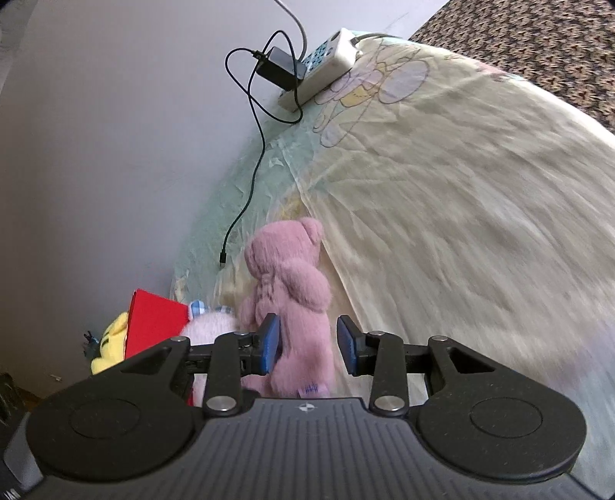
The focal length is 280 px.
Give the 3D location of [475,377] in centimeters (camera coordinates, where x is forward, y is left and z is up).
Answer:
(6.0, -4.5, -3.1)

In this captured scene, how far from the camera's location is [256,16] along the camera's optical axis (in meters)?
0.419

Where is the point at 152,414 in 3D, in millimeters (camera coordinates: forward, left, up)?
(49, 32, -34)

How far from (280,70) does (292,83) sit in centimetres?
2.9

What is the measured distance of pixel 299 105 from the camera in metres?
0.394

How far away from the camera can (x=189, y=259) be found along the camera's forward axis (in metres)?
0.621

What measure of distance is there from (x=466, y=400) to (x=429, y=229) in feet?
0.425

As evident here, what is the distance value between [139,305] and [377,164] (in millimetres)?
284

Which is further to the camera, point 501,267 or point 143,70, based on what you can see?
point 143,70

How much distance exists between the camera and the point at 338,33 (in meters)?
0.326

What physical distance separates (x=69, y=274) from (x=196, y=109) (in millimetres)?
633

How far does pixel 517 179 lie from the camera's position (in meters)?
0.120

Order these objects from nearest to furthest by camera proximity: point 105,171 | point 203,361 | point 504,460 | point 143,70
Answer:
1. point 504,460
2. point 203,361
3. point 143,70
4. point 105,171

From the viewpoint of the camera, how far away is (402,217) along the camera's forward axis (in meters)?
0.186

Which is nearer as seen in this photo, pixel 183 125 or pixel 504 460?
pixel 504 460

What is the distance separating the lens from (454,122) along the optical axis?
16.7cm

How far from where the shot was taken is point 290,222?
23.6 cm

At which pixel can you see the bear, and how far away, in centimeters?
(292,292), 19.9 centimeters
